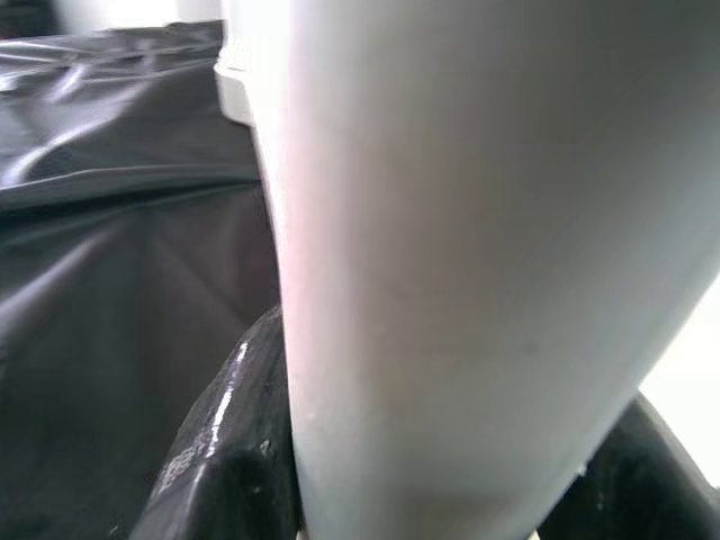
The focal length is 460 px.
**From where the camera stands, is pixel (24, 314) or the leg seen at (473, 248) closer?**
the leg seen at (473, 248)

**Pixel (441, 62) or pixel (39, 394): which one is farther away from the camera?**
pixel (39, 394)

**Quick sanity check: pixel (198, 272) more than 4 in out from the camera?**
yes

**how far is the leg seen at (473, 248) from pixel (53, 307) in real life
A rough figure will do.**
roughly 7 in

